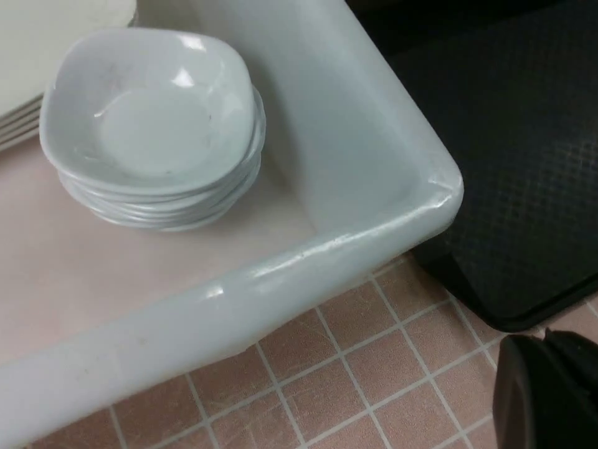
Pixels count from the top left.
Question: How much more remote from the camera is point (194,428) than point (115,348)?
Answer: Seen from the camera, point (194,428) lies further off than point (115,348) by about 132 mm.

Question: How much more remote from the camera is point (514,70) than point (141,233)?
Answer: Seen from the camera, point (514,70) lies further off than point (141,233) by about 114 mm.

Question: How much more remote from the camera is point (496,50) than point (303,210)?
Answer: Seen from the camera, point (496,50) lies further off than point (303,210) by about 103 mm.

Question: What is the Euclidean distance between point (115,348) and point (141,233)?
Answer: Measured point to point, point (115,348) and point (141,233) are 196 mm apart.

Question: What is the distance between the camera and point (273,357)?
Answer: The distance from the camera to point (273,357) is 375 mm.

